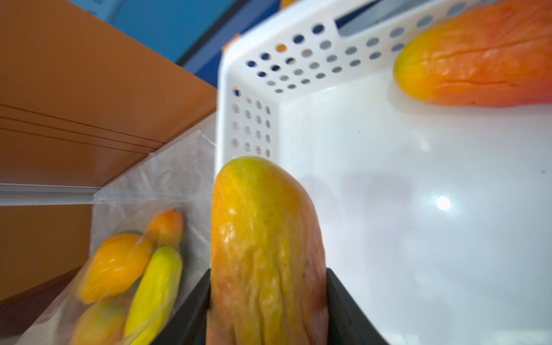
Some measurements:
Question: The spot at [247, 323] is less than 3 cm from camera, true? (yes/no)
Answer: No

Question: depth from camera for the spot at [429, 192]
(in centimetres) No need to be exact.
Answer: 14 cm from the camera.

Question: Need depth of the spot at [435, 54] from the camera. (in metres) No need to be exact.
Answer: Its depth is about 0.12 m.

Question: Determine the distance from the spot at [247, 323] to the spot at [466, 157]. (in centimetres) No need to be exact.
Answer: Looks like 17 cm.

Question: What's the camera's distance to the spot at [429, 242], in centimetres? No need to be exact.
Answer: I'd estimate 14 cm.

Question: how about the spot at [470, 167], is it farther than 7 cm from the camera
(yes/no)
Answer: Yes

